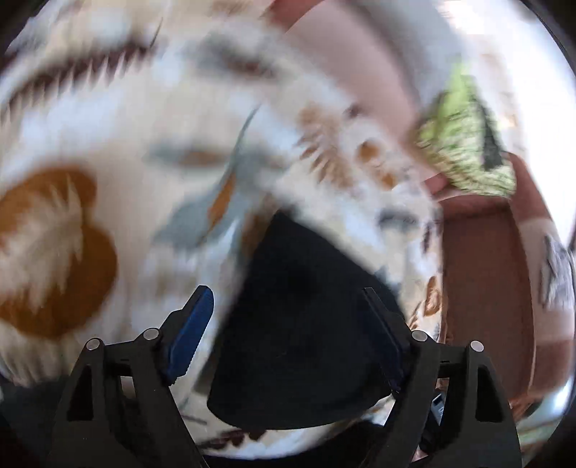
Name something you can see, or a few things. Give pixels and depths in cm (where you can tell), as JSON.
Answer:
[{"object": "green patterned pillow", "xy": [465, 140], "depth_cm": 42.6}, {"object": "brown floor strip", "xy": [483, 288]}]

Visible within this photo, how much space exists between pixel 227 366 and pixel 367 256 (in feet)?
0.759

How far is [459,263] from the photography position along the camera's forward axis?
628 millimetres

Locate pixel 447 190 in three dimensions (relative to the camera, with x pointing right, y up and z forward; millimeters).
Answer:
(599, 165, 665)

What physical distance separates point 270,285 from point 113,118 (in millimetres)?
189

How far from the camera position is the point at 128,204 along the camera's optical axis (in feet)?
0.389

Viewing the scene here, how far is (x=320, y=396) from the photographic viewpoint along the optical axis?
0.171 meters

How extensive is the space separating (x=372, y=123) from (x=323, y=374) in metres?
0.537

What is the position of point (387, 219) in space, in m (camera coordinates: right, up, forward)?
(0.179, 0.027, 0.374)

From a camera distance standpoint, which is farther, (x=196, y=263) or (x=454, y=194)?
(x=454, y=194)

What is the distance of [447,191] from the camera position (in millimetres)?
666

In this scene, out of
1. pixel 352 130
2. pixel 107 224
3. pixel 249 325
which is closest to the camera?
pixel 107 224

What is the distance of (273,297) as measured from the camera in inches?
6.73

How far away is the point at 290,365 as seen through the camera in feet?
0.529

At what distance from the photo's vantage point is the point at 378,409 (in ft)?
0.803

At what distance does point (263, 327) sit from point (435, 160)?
66.4cm

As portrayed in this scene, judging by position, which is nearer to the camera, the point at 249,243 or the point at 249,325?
the point at 249,325

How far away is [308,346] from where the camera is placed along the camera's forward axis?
0.176 metres
